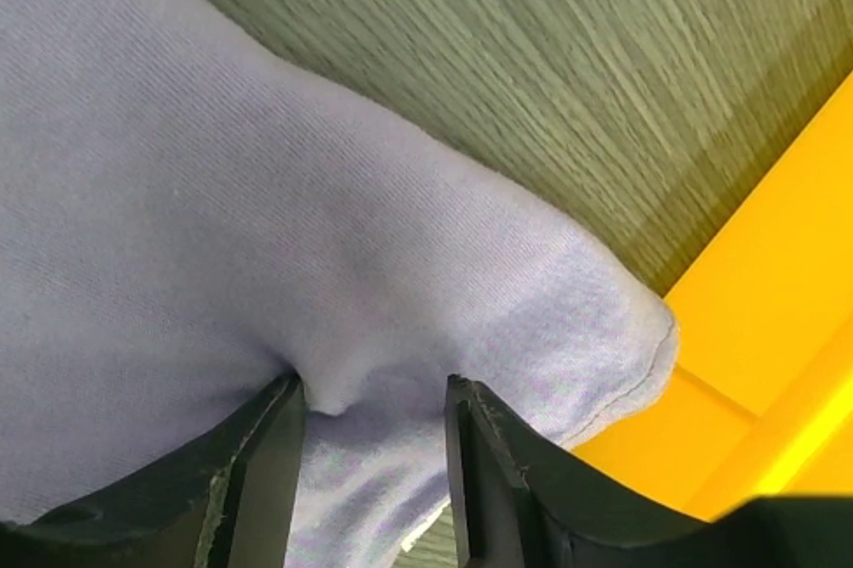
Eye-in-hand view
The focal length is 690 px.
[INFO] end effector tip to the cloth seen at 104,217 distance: 6.7cm
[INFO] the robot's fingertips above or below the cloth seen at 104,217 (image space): below
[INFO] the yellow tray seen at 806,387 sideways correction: 10.4cm to the right
